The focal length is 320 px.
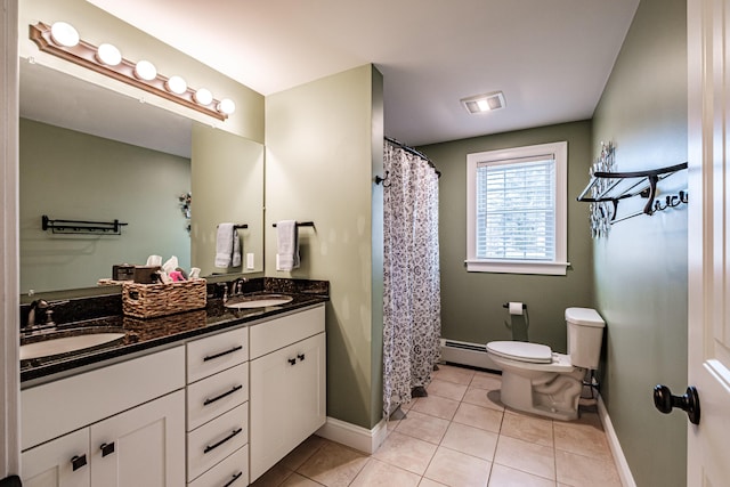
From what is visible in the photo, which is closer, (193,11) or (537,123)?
(193,11)

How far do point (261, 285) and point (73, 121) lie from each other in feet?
4.41

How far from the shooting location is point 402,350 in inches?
91.3

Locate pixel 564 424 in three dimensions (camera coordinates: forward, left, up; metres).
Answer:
(2.23, -1.40, -1.27)

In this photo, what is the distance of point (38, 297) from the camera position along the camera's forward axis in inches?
52.2

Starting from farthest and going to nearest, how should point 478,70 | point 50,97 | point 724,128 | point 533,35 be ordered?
1. point 478,70
2. point 533,35
3. point 50,97
4. point 724,128

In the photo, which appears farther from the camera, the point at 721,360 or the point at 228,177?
the point at 228,177

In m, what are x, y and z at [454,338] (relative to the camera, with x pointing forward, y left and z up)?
(3.33, -0.94, -1.00)

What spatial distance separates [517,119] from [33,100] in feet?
10.2

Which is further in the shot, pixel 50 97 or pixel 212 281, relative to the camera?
pixel 212 281

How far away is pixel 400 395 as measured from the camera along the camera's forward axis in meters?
2.29

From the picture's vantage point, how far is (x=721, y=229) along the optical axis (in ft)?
1.84

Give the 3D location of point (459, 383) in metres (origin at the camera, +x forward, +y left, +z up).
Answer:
(2.87, -0.85, -1.27)

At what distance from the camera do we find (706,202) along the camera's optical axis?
61cm

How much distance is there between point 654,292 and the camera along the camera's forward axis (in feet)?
4.10

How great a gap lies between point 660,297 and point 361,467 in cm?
167

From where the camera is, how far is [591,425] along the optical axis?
221 cm

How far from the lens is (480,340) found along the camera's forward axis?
319 centimetres

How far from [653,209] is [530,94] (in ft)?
4.66

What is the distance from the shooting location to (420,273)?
2.70m

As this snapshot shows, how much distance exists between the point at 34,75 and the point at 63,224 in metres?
0.62

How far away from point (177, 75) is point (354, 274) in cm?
154

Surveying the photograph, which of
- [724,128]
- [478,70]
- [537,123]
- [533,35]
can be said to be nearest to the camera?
[724,128]
